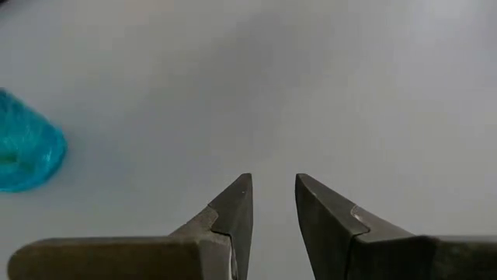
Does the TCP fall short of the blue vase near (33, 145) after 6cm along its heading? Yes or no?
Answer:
yes
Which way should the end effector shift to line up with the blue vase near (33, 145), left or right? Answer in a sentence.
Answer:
Relative to my fingers, the blue vase near (33, 145) is on my left.
